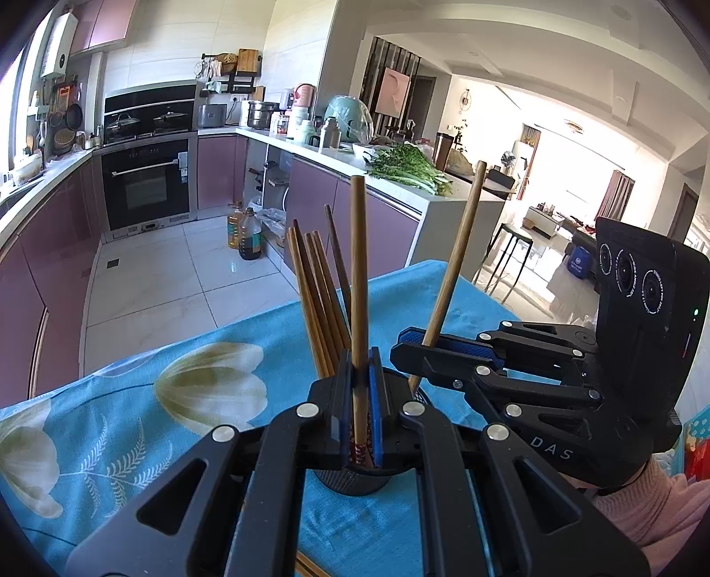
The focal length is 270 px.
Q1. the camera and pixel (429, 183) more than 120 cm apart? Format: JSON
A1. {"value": false}

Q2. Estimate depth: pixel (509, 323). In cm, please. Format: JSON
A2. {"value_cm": 15.5}

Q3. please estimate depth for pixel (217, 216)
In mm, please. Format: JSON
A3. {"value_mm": 2126}

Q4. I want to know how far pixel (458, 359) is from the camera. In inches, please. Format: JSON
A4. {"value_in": 4.9}

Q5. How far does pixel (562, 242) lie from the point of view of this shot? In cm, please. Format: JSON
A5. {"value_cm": 370.9}

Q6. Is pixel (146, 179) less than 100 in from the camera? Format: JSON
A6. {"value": true}

